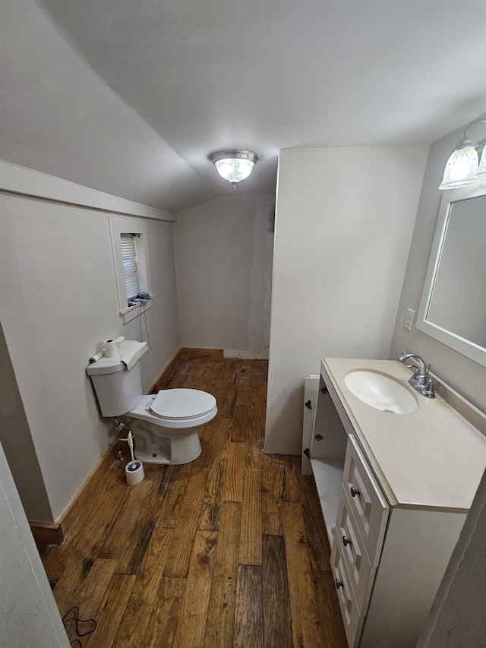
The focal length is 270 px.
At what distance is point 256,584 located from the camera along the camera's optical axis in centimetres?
126

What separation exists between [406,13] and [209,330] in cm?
312

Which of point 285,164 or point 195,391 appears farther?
point 195,391

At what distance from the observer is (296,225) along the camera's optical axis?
1562 millimetres

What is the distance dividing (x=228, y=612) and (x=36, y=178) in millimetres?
2044

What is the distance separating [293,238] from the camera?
1.59m

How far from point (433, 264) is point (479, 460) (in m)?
0.89

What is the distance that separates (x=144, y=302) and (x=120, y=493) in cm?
145

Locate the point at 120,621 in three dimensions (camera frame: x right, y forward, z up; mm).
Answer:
(-515, 1123, -1248)

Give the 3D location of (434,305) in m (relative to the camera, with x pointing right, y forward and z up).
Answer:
(0.96, 1.33, 0.09)

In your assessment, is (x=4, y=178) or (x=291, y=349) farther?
(x=291, y=349)

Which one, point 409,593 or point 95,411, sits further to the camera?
point 95,411

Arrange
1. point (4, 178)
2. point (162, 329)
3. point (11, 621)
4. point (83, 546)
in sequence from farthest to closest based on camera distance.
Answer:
point (162, 329) → point (83, 546) → point (4, 178) → point (11, 621)

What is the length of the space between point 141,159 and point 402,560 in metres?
1.97

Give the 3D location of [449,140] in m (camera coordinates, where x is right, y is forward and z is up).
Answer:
(0.95, 1.23, 0.85)

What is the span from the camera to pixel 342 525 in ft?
3.62

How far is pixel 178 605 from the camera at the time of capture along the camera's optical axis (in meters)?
1.18

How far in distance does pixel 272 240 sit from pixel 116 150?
6.71 feet

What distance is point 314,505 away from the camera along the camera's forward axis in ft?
5.37

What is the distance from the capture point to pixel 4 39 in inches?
23.4

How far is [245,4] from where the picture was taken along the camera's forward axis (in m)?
0.56

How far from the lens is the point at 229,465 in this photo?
193 centimetres

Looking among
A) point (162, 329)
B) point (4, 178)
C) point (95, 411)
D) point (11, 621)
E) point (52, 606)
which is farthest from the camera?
point (162, 329)
